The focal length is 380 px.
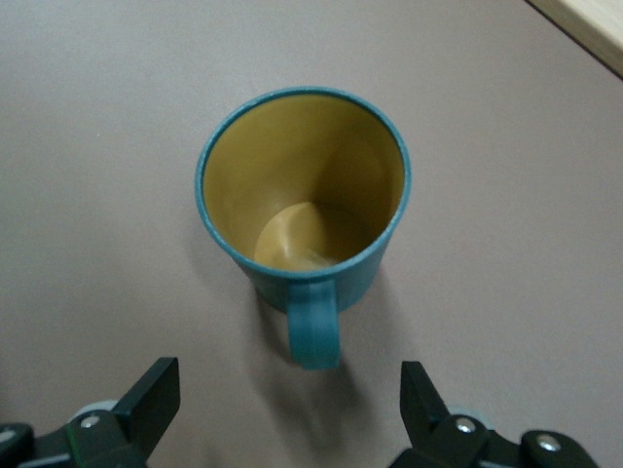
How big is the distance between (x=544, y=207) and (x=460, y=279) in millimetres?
75

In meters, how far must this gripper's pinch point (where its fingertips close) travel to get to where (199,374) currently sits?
0.067

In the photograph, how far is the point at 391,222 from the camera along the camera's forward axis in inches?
5.16

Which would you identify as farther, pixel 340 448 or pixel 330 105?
pixel 340 448

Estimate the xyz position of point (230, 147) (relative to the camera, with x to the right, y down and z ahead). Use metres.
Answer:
(-0.036, -0.038, 0.159)

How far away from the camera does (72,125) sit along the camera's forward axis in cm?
27.4

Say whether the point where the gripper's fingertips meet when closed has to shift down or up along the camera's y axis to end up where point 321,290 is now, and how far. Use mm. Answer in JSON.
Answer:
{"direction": "up", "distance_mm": 44}

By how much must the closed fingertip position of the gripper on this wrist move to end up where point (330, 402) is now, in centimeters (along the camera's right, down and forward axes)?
(1.9, 2.4, 3.3)

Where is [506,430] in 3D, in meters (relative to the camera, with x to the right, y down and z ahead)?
(0.097, 0.097, 0.188)

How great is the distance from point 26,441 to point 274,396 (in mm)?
118

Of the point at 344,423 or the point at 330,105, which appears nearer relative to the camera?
the point at 330,105

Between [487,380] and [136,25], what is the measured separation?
367 millimetres

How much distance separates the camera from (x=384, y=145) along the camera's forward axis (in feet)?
0.511

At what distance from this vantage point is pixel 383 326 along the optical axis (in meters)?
0.211

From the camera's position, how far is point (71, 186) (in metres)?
0.253

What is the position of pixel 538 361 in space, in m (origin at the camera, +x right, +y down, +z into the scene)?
(0.120, 0.066, 0.200)

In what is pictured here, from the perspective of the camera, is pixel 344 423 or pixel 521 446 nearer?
pixel 521 446

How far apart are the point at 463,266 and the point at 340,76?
166mm

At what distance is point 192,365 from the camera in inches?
8.12

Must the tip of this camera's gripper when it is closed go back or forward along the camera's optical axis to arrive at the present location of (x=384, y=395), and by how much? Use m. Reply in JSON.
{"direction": "forward", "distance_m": 0.033}

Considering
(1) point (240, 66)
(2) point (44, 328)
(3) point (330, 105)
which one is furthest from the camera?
(1) point (240, 66)

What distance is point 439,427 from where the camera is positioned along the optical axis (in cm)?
10.5

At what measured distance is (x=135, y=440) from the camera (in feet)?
0.375

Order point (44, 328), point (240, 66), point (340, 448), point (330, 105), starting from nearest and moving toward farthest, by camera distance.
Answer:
point (330, 105) → point (340, 448) → point (44, 328) → point (240, 66)

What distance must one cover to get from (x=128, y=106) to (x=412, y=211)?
219 mm

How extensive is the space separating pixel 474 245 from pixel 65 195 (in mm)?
266

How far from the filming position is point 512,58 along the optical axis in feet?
0.932
